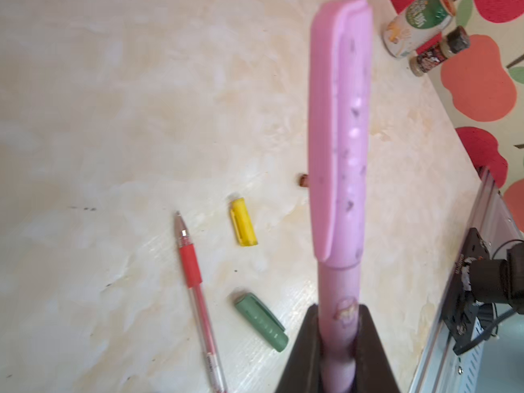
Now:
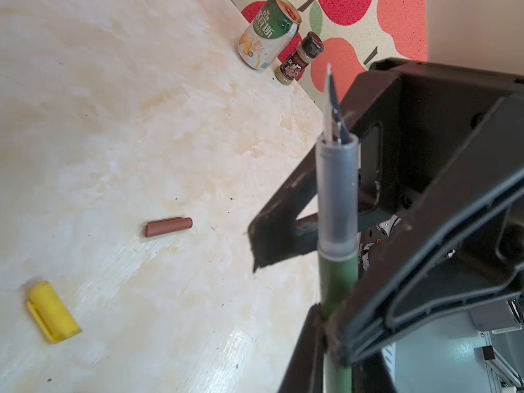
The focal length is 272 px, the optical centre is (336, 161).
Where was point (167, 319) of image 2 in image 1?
[305, 258]
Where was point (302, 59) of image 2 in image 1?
[443, 53]
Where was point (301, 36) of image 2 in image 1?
[447, 29]
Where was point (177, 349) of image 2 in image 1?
[308, 285]
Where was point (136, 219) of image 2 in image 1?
[295, 169]
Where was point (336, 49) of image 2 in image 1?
[478, 47]
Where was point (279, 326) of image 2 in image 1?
[381, 301]
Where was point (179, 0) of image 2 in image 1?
out of view
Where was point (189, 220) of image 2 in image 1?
hidden
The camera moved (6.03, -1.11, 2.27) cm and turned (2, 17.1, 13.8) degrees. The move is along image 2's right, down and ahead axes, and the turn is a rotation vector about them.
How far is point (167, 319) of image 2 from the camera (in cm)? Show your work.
Match in image 1: (305, 258)
Lens distortion: small, but non-square pixels can throw off triangulation
Depth by eye ≈ 23.8 cm
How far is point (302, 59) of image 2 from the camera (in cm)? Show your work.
Match in image 1: (443, 53)
Lens distortion: small, but non-square pixels can throw off triangulation
Depth by eye ≈ 51.9 cm
